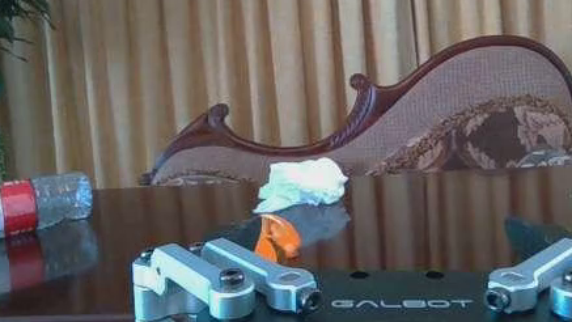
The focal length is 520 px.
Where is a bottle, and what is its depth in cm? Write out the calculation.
Position in the image: (17, 206)
Opposite edges: (11, 182), (21, 232)
Apparent span = √((21 − 11)² + (232 − 182)²) = 51 px
Actual span ≈ 5.7 cm
Depth = focal length × actual span ÷ apparent span = 520 × 5.7 ÷ 51 = 58.1 cm
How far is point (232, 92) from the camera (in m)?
2.53
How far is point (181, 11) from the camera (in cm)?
253.8
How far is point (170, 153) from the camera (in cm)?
200.4
